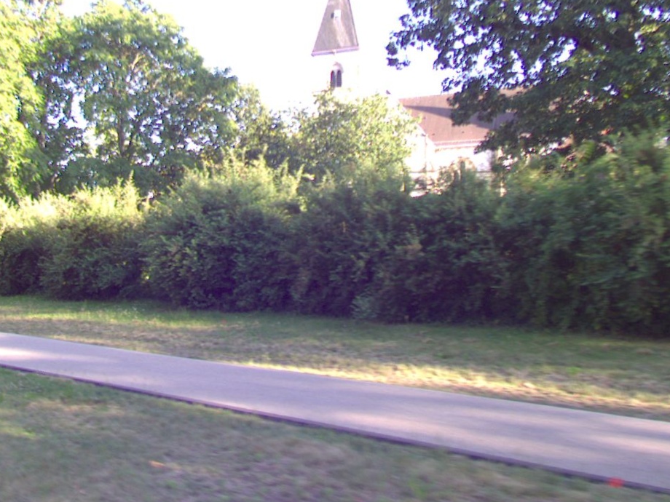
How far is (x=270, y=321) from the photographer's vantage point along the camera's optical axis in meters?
11.1

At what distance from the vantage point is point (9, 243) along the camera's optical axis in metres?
16.2

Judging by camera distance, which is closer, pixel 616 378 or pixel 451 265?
pixel 616 378

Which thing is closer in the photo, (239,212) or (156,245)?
(239,212)

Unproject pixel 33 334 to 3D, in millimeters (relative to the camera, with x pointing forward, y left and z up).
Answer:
(11186, 4859, -1313)

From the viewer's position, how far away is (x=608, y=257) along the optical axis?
28.9 feet

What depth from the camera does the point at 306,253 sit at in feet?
37.5

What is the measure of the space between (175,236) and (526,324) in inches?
236

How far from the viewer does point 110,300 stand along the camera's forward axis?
1501 centimetres

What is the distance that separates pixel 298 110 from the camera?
57378 mm

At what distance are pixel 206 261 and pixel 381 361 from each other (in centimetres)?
481

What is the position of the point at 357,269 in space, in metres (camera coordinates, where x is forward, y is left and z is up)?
(10.52, -0.29, -0.26)

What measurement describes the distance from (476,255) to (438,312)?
1.35 m

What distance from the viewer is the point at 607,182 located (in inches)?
363

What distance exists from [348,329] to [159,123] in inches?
2374

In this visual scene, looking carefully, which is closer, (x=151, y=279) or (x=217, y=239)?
(x=217, y=239)

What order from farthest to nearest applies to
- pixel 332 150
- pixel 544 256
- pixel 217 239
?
pixel 332 150
pixel 217 239
pixel 544 256

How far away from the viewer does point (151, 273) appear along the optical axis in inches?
577

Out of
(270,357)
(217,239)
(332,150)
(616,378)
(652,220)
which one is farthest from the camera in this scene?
(332,150)

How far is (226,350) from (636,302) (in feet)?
15.8

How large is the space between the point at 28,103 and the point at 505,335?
46.2m

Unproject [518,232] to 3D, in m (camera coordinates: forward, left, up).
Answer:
(9.71, -2.30, 0.23)

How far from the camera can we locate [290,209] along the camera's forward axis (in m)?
12.1
